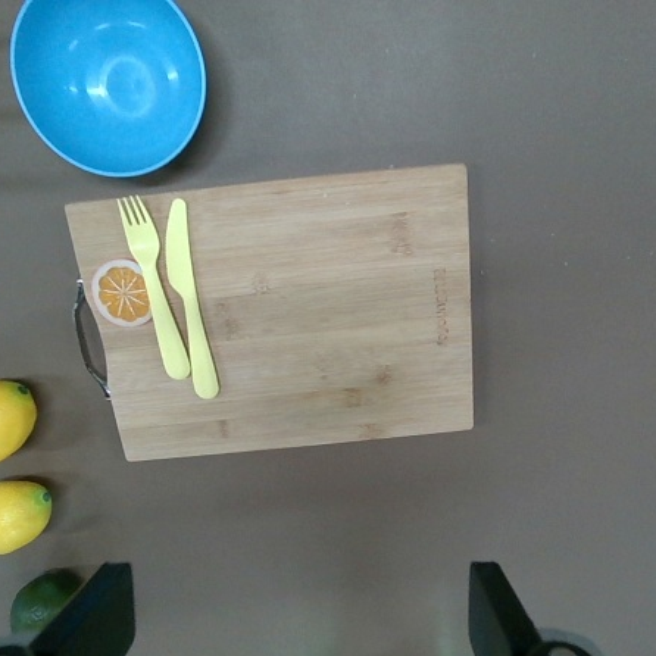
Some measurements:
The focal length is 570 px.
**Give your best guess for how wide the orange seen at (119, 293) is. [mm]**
47 mm

